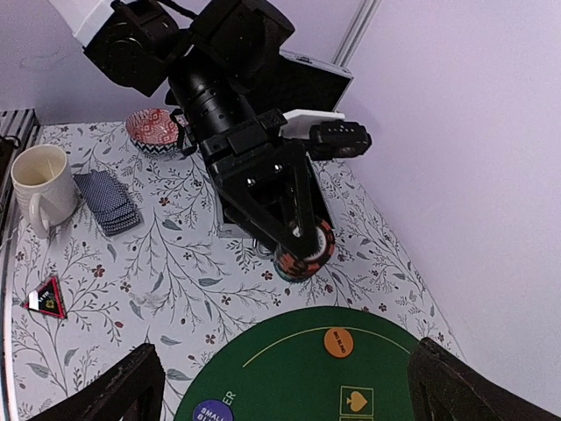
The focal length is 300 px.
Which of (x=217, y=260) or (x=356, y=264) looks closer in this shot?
(x=217, y=260)

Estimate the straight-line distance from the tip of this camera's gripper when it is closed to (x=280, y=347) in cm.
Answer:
31.3

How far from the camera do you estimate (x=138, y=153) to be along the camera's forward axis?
516 mm

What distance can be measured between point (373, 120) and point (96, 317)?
0.658 metres

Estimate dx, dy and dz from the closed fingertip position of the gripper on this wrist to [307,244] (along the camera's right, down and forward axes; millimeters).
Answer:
(16, -28, 108)

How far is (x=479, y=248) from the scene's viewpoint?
17.67 inches

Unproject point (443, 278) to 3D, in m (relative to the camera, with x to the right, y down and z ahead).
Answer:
(0.318, 0.137, 0.519)

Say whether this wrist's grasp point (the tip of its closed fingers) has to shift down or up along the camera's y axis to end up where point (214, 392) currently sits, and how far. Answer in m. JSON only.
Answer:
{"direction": "down", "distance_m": 0.167}

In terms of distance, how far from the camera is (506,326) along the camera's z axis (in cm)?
39.3

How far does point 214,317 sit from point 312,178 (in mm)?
342

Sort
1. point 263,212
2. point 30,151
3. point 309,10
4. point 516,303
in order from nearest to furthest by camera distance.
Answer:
point 263,212, point 30,151, point 516,303, point 309,10

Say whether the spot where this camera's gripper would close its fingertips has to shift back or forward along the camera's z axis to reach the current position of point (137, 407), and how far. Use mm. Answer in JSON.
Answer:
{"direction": "back", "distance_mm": 17}

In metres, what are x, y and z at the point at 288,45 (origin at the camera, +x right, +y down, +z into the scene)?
(0.017, -0.388, 0.637)

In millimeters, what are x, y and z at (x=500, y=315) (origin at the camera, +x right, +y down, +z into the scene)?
(385, 187, 404)

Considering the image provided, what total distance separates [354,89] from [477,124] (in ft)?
1.120

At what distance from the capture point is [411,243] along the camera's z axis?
58.7cm

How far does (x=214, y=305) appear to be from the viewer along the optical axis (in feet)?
1.265

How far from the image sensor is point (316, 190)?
57.7 cm

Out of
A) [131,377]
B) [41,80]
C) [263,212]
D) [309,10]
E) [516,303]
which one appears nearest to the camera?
[131,377]

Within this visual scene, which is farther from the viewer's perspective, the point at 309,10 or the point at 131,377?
the point at 309,10

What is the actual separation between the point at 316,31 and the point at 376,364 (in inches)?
27.70

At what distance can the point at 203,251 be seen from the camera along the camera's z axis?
1.432ft

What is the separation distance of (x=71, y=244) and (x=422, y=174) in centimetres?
63.0

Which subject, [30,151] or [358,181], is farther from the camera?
[358,181]

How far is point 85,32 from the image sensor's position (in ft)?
0.589

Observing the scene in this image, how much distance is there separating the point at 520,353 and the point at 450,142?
410 millimetres

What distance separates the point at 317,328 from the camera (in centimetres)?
41.4
